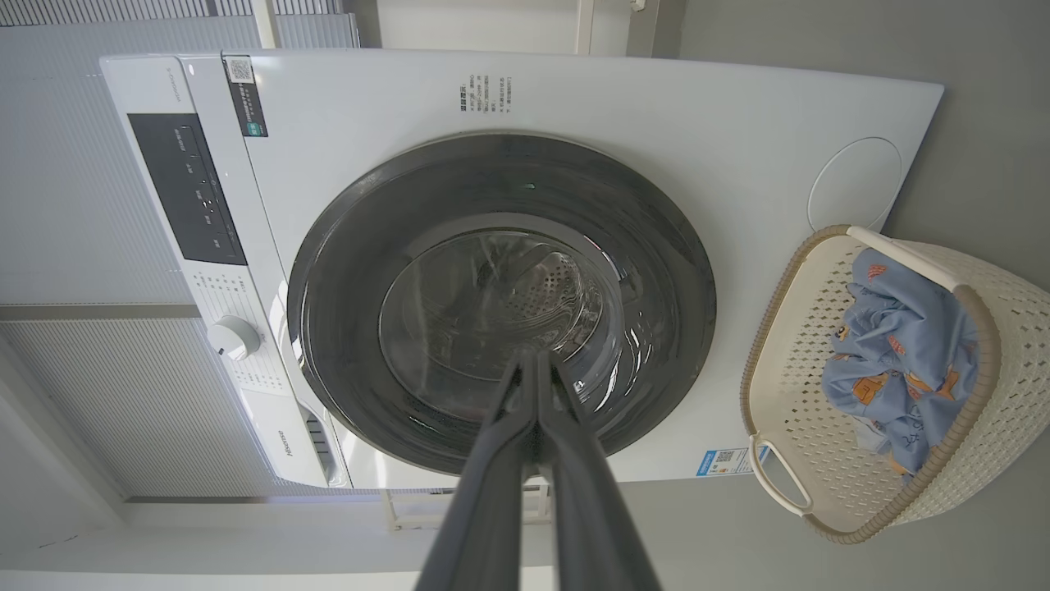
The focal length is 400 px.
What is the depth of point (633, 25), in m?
1.03
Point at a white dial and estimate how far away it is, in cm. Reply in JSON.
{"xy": [234, 336], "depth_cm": 44.8}
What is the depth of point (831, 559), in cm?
53.1
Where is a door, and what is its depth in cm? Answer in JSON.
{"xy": [344, 245], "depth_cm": 36.8}
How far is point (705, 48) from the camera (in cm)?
86.8
